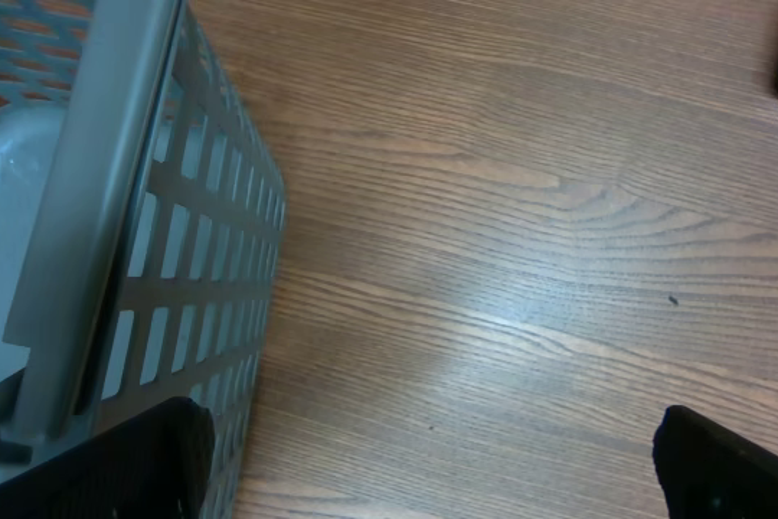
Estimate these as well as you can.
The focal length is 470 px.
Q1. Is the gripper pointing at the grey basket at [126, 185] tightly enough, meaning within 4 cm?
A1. nope

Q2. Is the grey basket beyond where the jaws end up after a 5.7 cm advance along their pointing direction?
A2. nope

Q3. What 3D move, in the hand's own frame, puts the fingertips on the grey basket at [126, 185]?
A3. 6.9 cm left, then 4.1 cm up, then 3.3 cm forward

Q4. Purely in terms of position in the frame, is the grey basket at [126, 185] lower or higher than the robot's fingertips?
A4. higher

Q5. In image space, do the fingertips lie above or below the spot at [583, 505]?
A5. above

